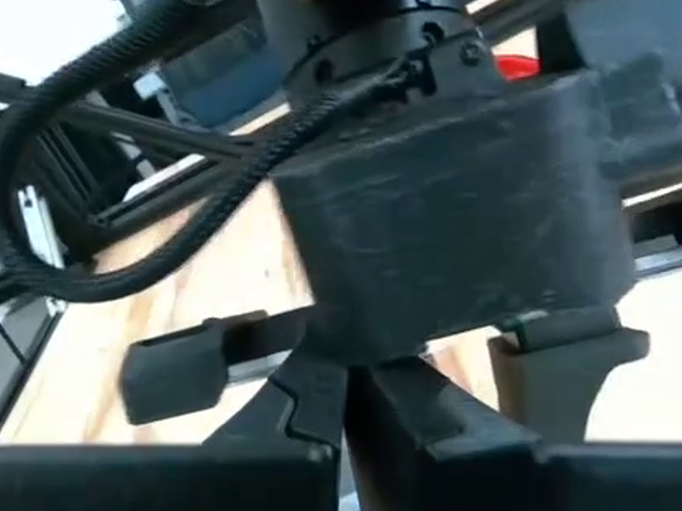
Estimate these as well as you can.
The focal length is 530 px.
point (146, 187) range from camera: 64.0 cm
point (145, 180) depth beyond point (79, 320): 16.4 cm
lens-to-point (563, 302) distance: 8.3 cm
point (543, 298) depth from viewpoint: 8.2 cm
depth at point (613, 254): 8.3 cm
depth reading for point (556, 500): 3.7 cm
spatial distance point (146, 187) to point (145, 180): 2.4 cm
